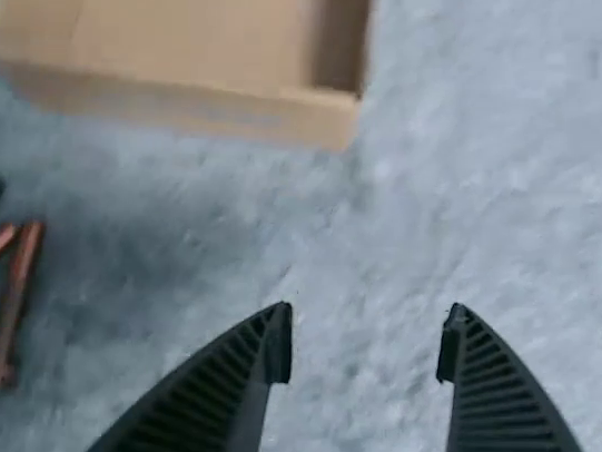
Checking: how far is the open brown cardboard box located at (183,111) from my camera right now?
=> About 22.3 cm.
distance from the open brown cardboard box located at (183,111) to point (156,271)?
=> About 7.2 cm.
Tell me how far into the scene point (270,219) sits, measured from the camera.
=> About 23.7 cm.
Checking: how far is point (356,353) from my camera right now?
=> About 22.3 cm.
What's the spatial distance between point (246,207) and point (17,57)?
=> About 10.8 cm.
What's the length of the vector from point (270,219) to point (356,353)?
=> About 7.3 cm.
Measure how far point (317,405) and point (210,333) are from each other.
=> About 5.6 cm.
